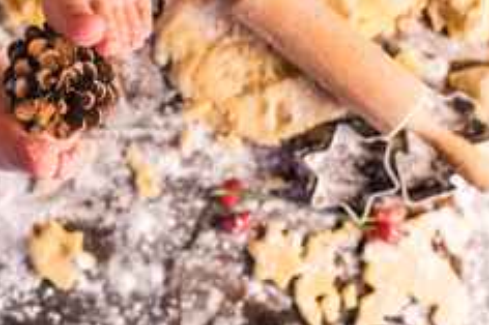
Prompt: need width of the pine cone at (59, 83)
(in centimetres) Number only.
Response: 6.5

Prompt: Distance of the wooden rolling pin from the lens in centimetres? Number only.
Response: 43.5

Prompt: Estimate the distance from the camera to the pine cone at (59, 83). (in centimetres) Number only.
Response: 36.1

